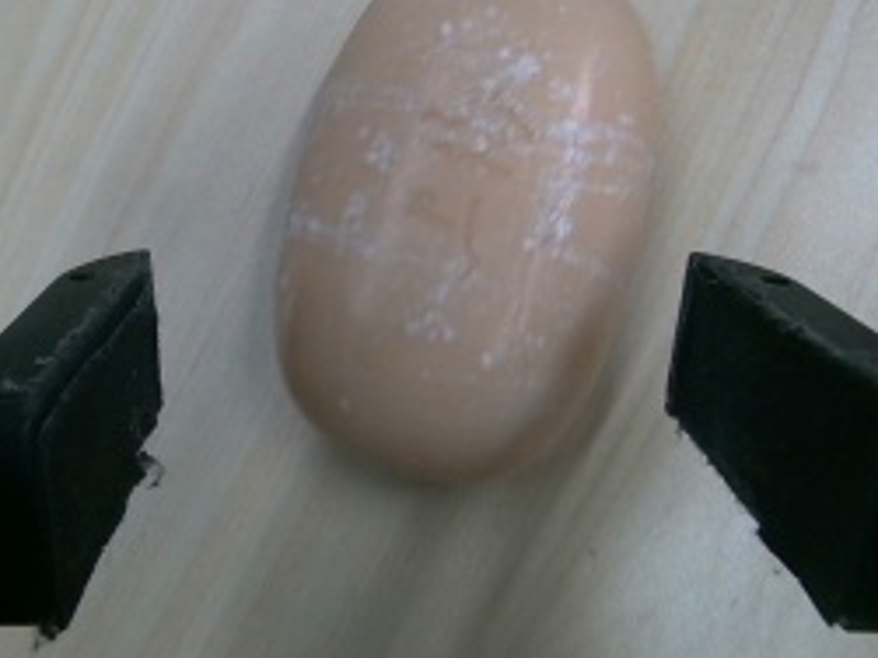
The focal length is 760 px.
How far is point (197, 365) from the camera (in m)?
0.15
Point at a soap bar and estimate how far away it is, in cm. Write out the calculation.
Location: (470, 183)
Edges: (300, 172), (636, 256)
Size in pixels = √((636 - 300)² + (256 - 172)²) = 346 px
Actual size ≈ 5.6 cm
Depth = focal length × actual size / size in pixels = 760 × 5.6 / 346 = 12.3 cm
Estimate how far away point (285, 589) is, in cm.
14.3
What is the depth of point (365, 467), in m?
0.14
